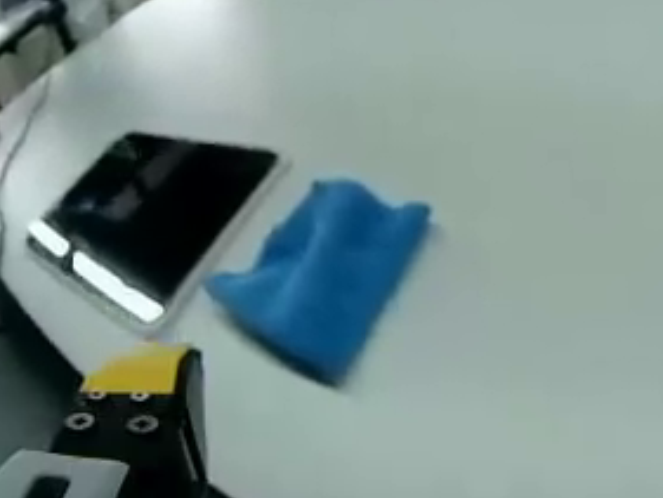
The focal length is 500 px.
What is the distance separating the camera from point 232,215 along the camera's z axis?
0.33 metres

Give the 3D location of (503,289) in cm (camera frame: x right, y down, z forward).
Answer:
(8.1, 2.1, 22.8)

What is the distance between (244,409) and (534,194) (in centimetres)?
19.2

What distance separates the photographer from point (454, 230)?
26.3cm

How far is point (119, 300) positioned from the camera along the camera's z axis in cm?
30.8

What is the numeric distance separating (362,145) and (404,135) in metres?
0.03

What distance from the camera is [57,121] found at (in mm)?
602

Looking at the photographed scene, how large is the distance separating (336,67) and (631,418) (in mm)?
381

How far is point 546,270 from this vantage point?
0.23 metres

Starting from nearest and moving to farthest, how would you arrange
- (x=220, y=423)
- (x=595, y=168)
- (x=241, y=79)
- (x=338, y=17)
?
(x=220, y=423)
(x=595, y=168)
(x=241, y=79)
(x=338, y=17)

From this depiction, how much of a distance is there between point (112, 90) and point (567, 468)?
2.133 ft

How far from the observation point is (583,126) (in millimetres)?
281

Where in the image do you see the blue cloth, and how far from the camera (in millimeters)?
[324, 274], 246 millimeters

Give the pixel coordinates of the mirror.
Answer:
[154, 218]

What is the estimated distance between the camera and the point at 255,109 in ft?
1.41

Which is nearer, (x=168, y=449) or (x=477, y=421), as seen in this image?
(x=168, y=449)

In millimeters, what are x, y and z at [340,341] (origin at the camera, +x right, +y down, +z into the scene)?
(3, 42, 226)

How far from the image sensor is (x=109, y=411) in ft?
0.31

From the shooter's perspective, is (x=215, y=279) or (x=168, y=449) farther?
(x=215, y=279)
